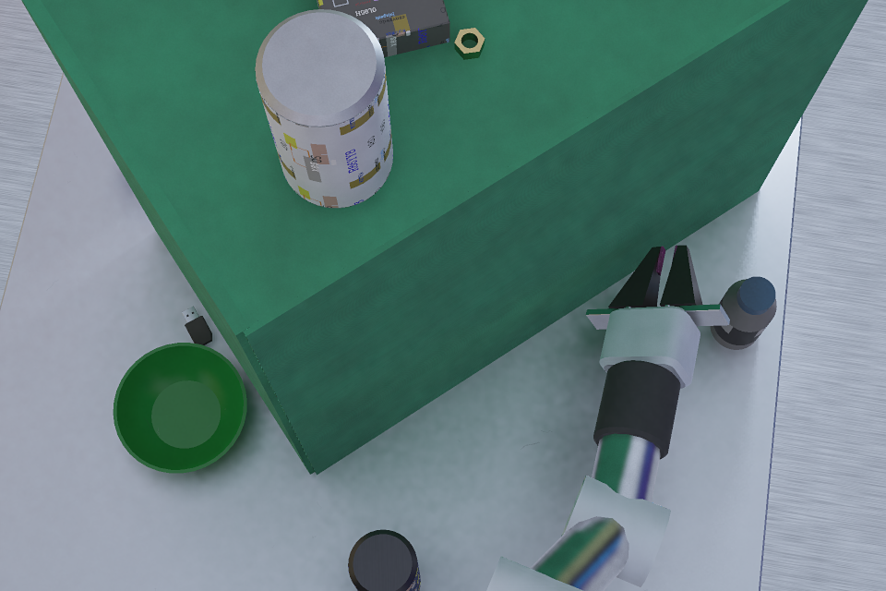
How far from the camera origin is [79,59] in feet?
2.748

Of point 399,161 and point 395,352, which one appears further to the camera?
point 395,352

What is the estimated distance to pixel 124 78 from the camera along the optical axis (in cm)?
83.4

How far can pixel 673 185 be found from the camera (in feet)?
3.519

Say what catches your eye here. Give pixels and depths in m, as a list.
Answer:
- nut (472, 36): 0.836 m
- bottle (746, 312): 1.164 m

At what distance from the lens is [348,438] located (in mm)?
1157

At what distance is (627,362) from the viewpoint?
1.092 meters

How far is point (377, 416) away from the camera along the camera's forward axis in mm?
1154

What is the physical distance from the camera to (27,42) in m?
2.294

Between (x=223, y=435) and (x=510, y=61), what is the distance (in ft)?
1.673

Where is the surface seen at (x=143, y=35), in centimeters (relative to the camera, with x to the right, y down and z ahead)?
(-18.2, -15.8, 84.2)

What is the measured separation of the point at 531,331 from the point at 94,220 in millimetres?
417

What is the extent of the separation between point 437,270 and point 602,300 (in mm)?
389

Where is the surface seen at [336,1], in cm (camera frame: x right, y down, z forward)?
(-6.3, -17.4, 82.0)

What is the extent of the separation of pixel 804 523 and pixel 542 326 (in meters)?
0.983

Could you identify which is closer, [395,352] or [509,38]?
[509,38]

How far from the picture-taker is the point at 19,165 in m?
2.228
